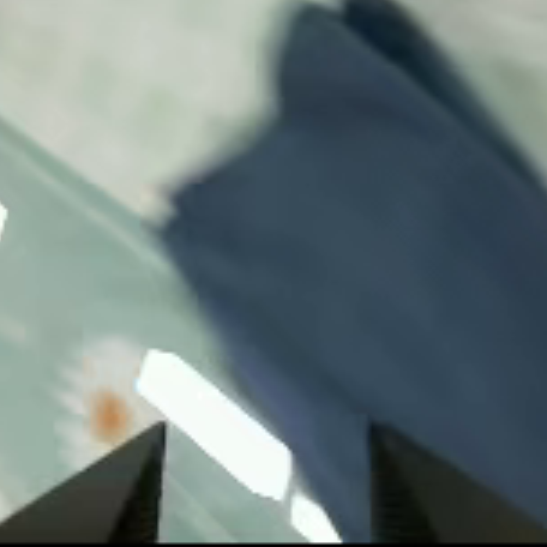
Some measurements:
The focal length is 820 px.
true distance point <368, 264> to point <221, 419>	0.144 m.
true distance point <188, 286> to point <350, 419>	0.136 m.
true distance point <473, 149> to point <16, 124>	0.388 m.
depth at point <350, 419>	0.403 m.
